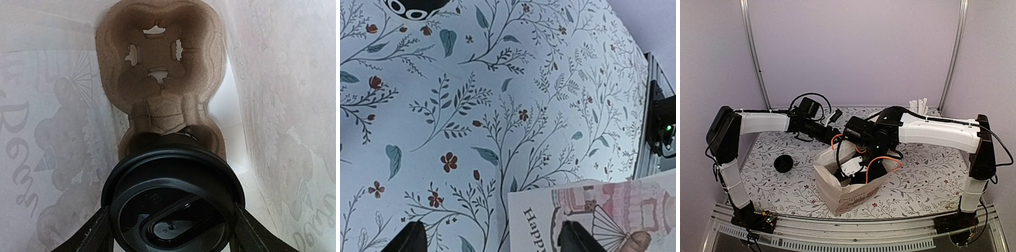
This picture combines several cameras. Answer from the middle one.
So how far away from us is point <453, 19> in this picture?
That's 26.1 cm.
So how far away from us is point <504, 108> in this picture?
That's 27.6 cm.
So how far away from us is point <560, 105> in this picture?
That's 33.4 cm.
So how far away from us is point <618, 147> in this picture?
That's 40.3 cm.
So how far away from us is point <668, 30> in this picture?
That's 58.9 cm.
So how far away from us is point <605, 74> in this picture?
That's 43.3 cm.
